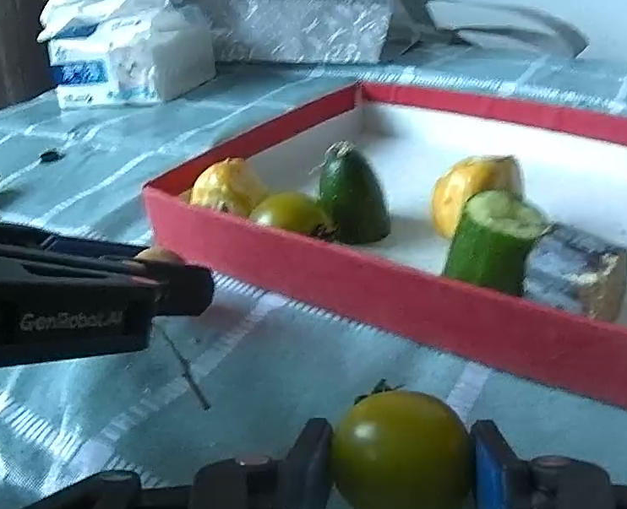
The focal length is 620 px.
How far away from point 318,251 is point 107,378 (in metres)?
0.09

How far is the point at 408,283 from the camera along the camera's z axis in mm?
204

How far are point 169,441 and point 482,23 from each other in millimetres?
564

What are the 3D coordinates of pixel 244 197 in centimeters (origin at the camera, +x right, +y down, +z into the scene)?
(-2.9, -2.4, 26.7)

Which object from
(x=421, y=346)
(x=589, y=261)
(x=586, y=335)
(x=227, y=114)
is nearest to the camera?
(x=586, y=335)

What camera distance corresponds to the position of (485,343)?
197 millimetres

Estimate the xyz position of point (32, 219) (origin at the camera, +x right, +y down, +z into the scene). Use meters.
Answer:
(-0.168, -0.022, 0.350)

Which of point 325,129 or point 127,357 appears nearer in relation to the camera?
point 127,357

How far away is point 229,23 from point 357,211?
40.0cm

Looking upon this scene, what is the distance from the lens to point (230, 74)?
23.42 inches

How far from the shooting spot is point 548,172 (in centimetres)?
32.8

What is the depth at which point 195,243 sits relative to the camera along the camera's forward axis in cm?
27.1

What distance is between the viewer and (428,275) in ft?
0.65

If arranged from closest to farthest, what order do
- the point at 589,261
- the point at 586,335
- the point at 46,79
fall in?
the point at 586,335
the point at 589,261
the point at 46,79

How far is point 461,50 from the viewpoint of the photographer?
617 mm

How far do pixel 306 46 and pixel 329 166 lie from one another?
1.108 feet

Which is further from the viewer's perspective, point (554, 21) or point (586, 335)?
point (554, 21)

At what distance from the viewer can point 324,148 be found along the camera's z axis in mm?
379

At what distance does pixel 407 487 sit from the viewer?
11.8 centimetres

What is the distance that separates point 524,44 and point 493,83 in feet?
0.48

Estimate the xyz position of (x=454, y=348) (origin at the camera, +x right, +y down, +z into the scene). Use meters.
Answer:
(0.047, 0.032, 0.208)

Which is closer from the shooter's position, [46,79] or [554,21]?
[554,21]

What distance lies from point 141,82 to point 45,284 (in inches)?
16.95
